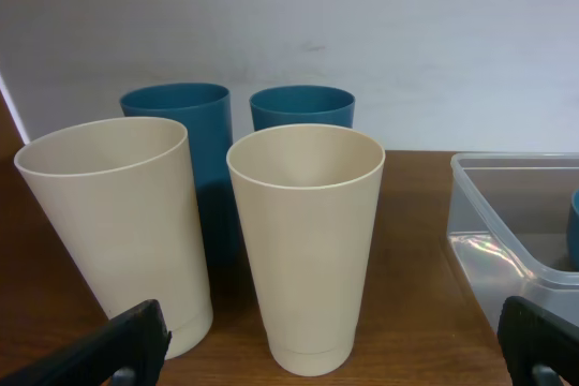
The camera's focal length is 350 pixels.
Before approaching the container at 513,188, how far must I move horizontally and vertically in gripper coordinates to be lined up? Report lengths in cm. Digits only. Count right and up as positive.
(19.6, -9.2)
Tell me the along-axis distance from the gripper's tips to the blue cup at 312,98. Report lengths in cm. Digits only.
26.8
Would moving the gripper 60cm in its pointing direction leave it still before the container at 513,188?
no
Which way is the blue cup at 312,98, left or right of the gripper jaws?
left
